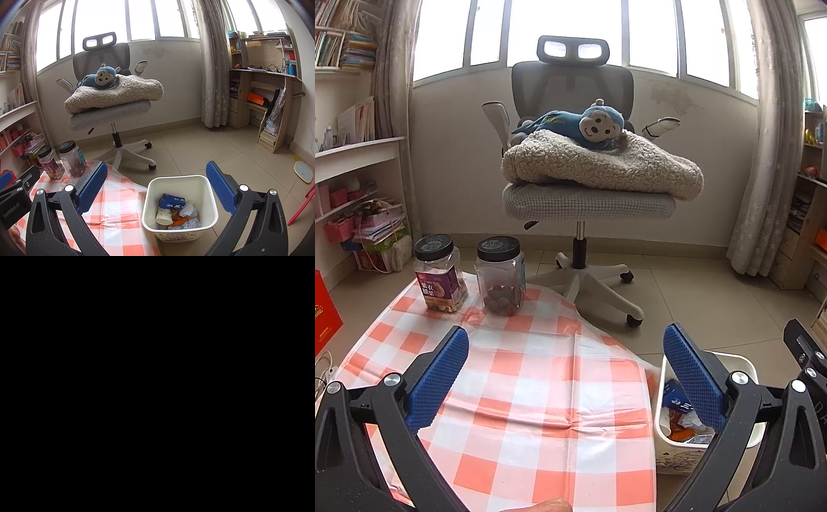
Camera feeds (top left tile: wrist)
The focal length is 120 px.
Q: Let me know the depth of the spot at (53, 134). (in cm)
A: 113.0
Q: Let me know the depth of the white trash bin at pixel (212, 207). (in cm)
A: 29.9
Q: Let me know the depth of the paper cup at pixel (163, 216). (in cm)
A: 40.4
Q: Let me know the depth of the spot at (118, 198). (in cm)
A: 36.3
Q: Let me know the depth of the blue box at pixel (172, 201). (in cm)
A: 43.7
